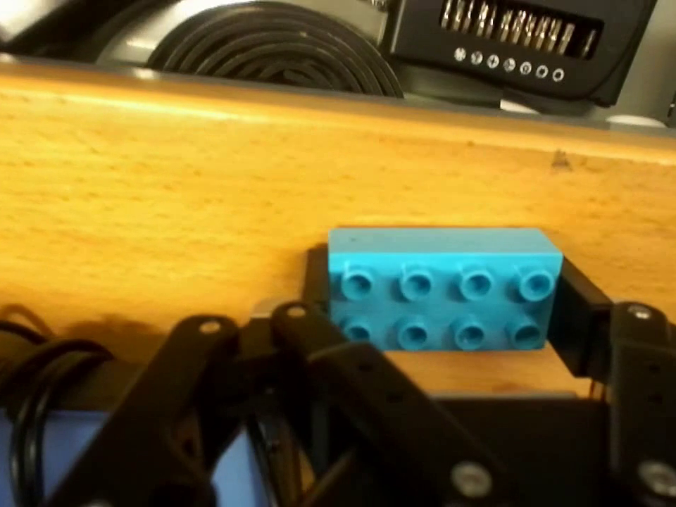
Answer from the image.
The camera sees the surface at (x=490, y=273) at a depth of 5.8 in.
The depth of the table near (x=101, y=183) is 6.1 in.
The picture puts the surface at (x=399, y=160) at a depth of 6.0 in.
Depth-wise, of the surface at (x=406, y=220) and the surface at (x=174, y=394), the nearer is the surface at (x=174, y=394).
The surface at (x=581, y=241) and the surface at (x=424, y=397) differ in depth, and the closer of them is the surface at (x=424, y=397).
